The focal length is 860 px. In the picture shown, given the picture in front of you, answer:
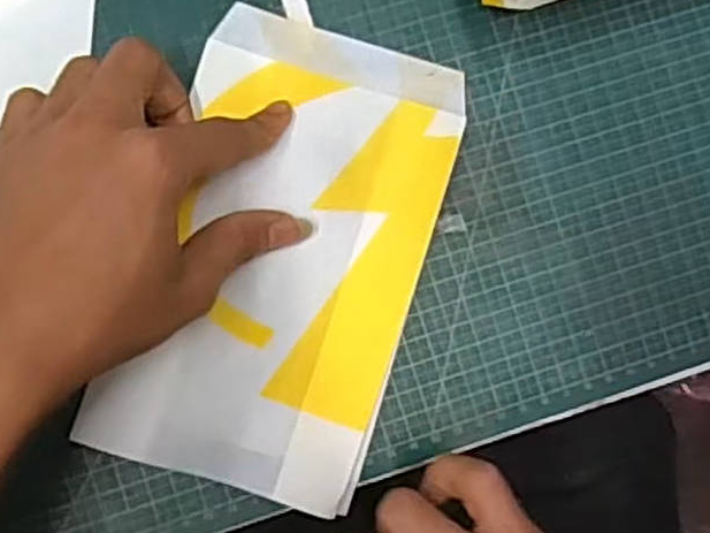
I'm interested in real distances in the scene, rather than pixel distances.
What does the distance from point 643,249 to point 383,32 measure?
0.483ft

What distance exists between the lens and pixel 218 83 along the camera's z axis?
1.179ft

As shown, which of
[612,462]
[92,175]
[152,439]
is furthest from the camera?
[612,462]

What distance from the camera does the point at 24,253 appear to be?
276 millimetres

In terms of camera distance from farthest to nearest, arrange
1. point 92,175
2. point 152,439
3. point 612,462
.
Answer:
point 612,462 > point 152,439 > point 92,175

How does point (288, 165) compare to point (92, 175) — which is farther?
point (288, 165)

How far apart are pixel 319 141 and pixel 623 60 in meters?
0.139

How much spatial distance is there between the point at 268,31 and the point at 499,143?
0.361 feet

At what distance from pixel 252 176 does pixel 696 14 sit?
0.693ft

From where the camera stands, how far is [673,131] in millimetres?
377

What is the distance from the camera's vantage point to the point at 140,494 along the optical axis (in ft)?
1.159

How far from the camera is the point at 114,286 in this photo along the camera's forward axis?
0.276m

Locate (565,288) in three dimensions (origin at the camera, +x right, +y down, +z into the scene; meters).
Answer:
(0.091, 0.009, 0.371)

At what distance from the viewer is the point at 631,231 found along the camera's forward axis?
37.4 cm

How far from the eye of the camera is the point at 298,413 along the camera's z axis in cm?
35.7

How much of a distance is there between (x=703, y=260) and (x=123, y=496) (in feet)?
0.877

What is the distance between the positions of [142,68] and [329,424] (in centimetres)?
16.0

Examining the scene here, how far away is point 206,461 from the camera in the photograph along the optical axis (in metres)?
0.352

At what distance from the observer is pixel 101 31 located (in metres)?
0.360

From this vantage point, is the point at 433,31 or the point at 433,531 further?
the point at 433,31

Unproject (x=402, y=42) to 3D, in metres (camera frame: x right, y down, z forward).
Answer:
(0.020, -0.097, 0.370)

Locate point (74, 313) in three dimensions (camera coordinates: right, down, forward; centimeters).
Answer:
(-8.8, 1.5, 27.0)
